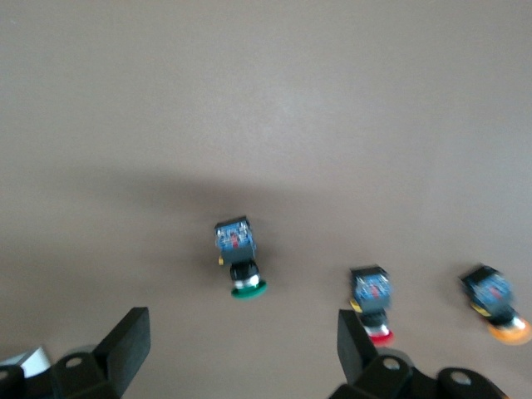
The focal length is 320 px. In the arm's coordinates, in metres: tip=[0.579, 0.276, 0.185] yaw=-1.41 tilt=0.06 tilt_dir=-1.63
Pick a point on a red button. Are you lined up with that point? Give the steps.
Red button: at (372, 303)
Where the gripper would land: (247, 241)
Gap right in the image ~ 0.129 m
Gap up in the image ~ -0.072 m
Image right, in the arm's axes = (cos(yaw), sin(yaw)) = (cos(-1.41), sin(-1.41)) = (0.160, -0.987)
Image up, in the arm's axes = (-sin(yaw), cos(yaw)) = (0.987, 0.160)
Move = gap right * image right + gap up * image up = 0.129 * (0.160, -0.987) + (-0.072) * (0.987, 0.160) = (-0.050, -0.139) m
Goal = tip + move = (0.579, 0.276) + (-0.050, -0.139) = (0.529, 0.137) m
Length of the move = sqrt((-0.050)**2 + (-0.139)**2) = 0.148 m
Lined up (within 0.02 m)? 0.148 >= 0.02, so no
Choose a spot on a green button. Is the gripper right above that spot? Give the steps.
Green button: at (239, 257)
Where the gripper would land: (247, 241)
Gap right in the image ~ -0.009 m
Gap up in the image ~ -0.017 m
Image right, in the arm's axes = (cos(yaw), sin(yaw)) = (cos(-1.41), sin(-1.41)) = (0.160, -0.987)
Image up, in the arm's axes = (-sin(yaw), cos(yaw)) = (0.987, 0.160)
Move = gap right * image right + gap up * image up = -0.009 * (0.160, -0.987) + (-0.017) * (0.987, 0.160) = (-0.018, 0.006) m
Goal = tip + move = (0.579, 0.276) + (-0.018, 0.006) = (0.561, 0.282) m
Length of the move = sqrt((-0.018)**2 + 0.006**2) = 0.019 m
Lined up (within 0.02 m)? 0.019 < 0.02, so yes
